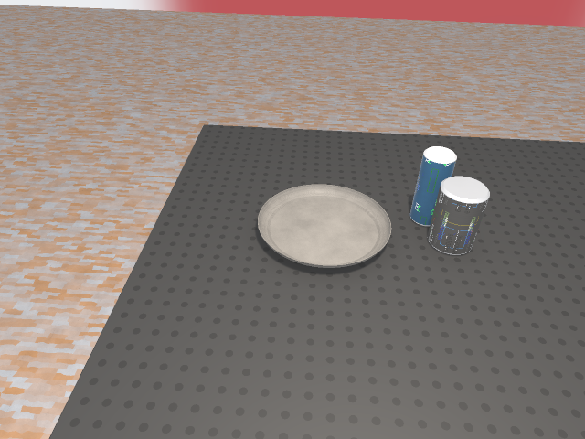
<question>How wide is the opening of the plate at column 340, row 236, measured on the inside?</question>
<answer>9 in</answer>
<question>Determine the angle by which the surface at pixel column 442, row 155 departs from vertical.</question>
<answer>88°</answer>
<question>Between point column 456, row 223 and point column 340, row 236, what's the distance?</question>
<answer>7 in</answer>
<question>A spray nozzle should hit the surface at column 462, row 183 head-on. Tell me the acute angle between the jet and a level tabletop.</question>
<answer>90°</answer>
